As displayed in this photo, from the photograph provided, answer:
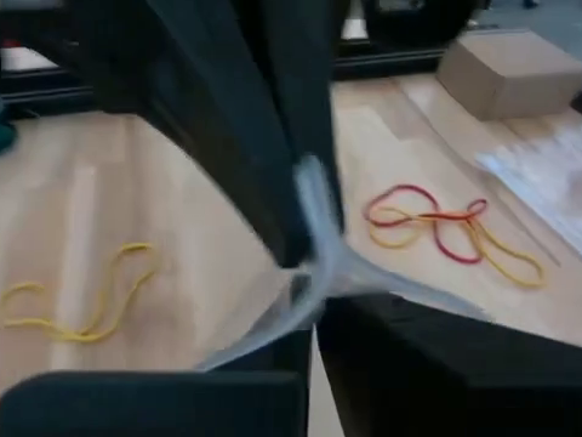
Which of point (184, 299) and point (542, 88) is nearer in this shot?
point (184, 299)

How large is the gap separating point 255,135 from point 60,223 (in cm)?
29.7

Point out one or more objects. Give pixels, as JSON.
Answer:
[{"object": "yellow band", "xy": [83, 336]}]

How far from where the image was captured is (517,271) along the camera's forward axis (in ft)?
0.962

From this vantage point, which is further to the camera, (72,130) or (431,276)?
(72,130)

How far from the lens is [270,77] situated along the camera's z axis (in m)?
0.071

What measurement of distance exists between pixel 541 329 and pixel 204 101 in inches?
10.92

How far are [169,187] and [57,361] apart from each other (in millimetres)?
161

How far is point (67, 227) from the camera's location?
30.1 cm

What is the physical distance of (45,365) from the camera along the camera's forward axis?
0.739 ft

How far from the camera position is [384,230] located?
1.035 ft

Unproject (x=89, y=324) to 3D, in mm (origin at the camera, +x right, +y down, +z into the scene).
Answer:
(-130, 68, 245)

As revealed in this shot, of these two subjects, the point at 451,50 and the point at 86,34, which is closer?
the point at 86,34

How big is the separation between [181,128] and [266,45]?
1.19 inches

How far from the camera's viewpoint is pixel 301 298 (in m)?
0.087

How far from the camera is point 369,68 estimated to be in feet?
1.601

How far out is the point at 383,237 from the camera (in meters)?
0.310

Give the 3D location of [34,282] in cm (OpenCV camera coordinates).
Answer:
(-17.9, 4.4, 26.5)
